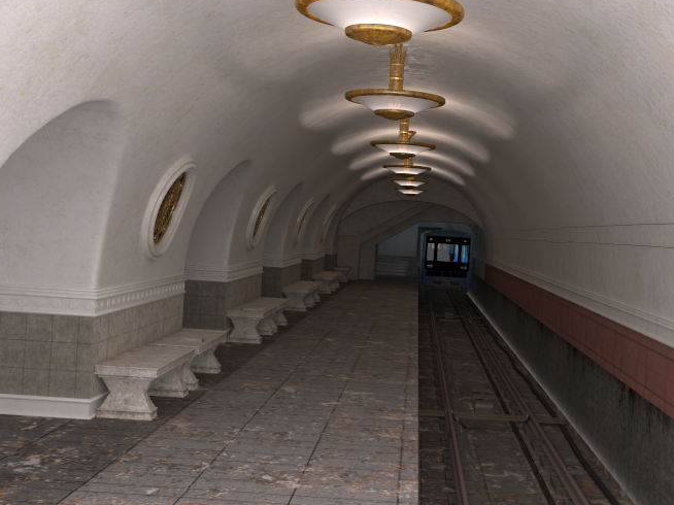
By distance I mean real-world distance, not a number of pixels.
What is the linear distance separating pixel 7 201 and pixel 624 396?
7379 mm

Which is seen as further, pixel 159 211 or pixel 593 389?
pixel 593 389

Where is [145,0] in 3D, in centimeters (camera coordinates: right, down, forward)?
(-130, -172, 631)

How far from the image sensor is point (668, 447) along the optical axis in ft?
29.9

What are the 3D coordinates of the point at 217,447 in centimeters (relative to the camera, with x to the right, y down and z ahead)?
(-102, 168, 800)

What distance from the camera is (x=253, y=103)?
427 inches

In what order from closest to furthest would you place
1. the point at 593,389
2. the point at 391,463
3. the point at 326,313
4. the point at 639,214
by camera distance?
the point at 391,463, the point at 639,214, the point at 593,389, the point at 326,313

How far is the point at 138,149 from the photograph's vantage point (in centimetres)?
873

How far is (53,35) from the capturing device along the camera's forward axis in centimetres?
581

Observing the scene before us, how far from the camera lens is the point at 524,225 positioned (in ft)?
66.1

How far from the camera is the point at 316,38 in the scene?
9.30 m

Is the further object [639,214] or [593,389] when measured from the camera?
[593,389]

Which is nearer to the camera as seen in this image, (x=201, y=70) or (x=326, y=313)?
(x=201, y=70)

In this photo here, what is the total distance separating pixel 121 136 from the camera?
8168mm

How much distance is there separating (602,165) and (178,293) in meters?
5.50

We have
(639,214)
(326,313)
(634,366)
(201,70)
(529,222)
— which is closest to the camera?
(201,70)

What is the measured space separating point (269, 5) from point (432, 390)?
10979 millimetres

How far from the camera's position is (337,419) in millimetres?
9347

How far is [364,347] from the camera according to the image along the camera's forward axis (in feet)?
49.5

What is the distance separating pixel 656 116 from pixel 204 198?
6534 millimetres

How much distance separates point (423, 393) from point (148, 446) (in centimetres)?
959

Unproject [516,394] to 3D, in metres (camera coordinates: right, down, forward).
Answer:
(3.20, 2.52, 16.13)

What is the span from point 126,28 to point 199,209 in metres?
5.73
